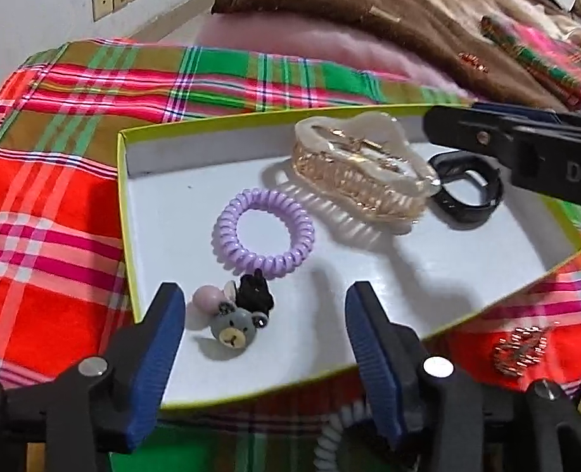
In this photo, of the spot at pixel [88, 6] and the spot at pixel [312, 19], the more distant one is the spot at pixel [88, 6].
In this photo, of the spot at pixel [99, 14] and the spot at pixel [329, 90], the more distant one is the spot at pixel [99, 14].
In this photo, of the spot at pixel [12, 248] and the spot at pixel [355, 24], the more distant one is the spot at pixel [355, 24].
The depth of the spot at pixel [176, 59] is 29.8 cm.
The 3D distance between the spot at pixel [99, 14] and the spot at pixel [355, 24] comes to 87.3 cm.
